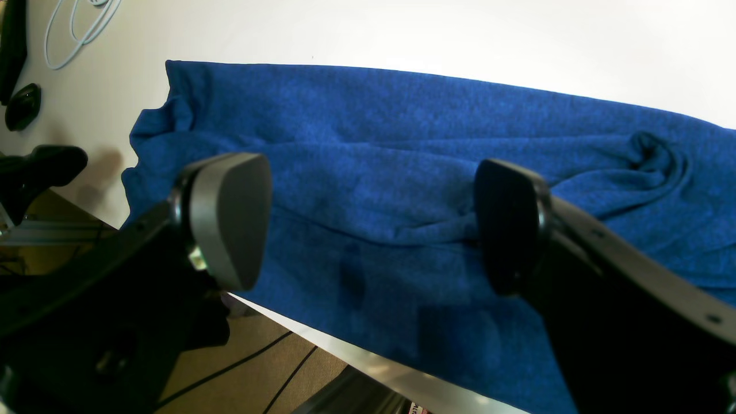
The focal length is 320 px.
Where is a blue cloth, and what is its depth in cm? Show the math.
Location: (374, 137)
Edge pixels: (409, 365), (455, 78)
Apparent span = √((455 - 409)² + (365 - 78)²) = 291 px
Physical span ≈ 21.1 cm
Depth = focal length · physical span / apparent span = 320 · 21.1 / 291 = 23.2 cm
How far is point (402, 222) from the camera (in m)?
0.231
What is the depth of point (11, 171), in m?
0.316
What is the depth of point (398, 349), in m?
0.234
